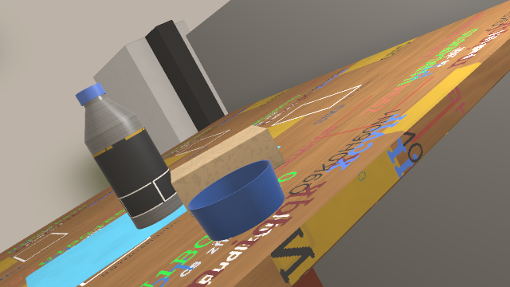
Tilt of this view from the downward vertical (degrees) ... 81 deg
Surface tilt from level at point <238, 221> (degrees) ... 84 deg
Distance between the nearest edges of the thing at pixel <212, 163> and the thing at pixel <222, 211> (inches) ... 2.1 inches
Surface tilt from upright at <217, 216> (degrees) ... 6 deg
